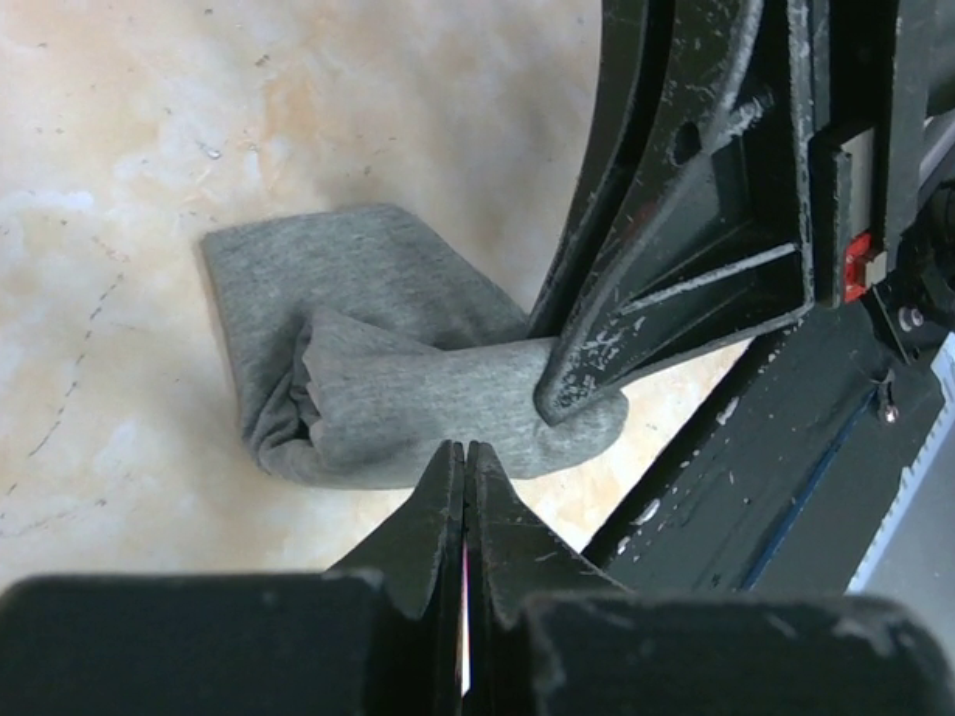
How far left or right of the fingertips is the grey cloth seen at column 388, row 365? Reply in plain English.

It's 1.9 cm left.

How much further along its pointing direction must the tool tip go to reach the level of the grey cloth? Reply in plain English.

That'd be 2.8 cm.

